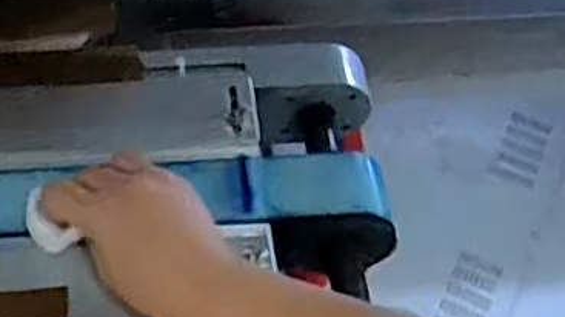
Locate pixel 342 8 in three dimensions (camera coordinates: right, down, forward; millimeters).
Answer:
(71, -180, 1049)

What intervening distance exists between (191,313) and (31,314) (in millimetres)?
121

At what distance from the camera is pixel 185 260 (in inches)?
19.01

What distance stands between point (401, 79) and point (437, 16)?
4.18 inches

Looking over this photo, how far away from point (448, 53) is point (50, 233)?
33.48 inches

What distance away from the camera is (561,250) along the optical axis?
115.2cm

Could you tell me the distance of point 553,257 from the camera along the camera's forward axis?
1150mm

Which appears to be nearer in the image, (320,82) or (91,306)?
(91,306)

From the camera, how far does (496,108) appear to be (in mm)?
1251

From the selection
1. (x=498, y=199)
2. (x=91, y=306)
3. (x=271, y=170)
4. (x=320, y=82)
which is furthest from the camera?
(x=498, y=199)

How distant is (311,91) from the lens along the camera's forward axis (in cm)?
68.3

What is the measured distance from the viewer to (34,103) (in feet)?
2.058

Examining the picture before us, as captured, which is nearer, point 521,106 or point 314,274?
point 314,274

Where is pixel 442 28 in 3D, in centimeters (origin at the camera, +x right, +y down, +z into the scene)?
(22.5, -18.6, 127.0)

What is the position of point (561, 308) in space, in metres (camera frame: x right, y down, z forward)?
(0.334, 0.180, 1.123)

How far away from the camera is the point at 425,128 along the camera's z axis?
124.3 cm

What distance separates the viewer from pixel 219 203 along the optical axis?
587 millimetres

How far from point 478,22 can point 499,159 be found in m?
0.195

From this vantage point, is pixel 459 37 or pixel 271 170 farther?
pixel 459 37

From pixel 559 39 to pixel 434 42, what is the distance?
6.40 inches

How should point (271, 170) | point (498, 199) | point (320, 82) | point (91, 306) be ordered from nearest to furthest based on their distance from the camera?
point (91, 306)
point (271, 170)
point (320, 82)
point (498, 199)

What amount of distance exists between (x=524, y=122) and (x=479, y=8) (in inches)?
6.67

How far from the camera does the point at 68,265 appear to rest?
55.4 cm
